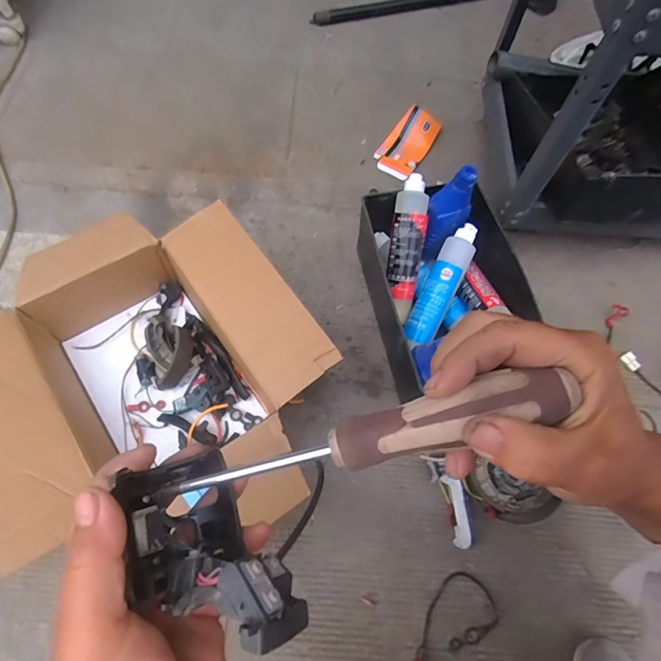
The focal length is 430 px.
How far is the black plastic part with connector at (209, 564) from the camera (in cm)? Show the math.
Opposite edges: (151, 468), (260, 655)
Real size ~ 10.5 cm
Size in the image = sqrt((260 - 151)**2 + (655 - 468)**2) = 216 px
Distance = focal length * real size / size in the image = 430 * 10.5 / 216 = 20.9 cm
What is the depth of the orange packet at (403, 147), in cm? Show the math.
Opposite edges: (429, 113), (383, 172)
Real size ~ 15.1 cm
Size in the image = sqrt((429 - 383)**2 + (172 - 113)**2) = 75 px
Distance = focal length * real size / size in the image = 430 * 15.1 / 75 = 86.6 cm
